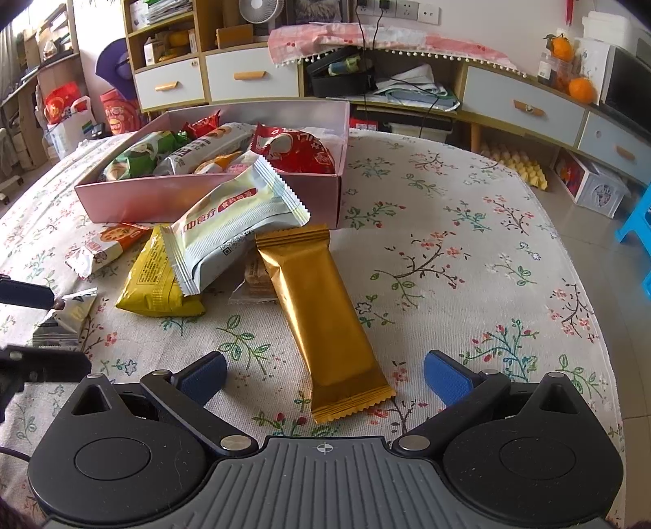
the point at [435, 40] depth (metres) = 0.696
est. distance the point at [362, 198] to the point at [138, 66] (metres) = 1.343
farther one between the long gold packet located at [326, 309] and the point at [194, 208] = point at [194, 208]
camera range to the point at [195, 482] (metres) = 0.042
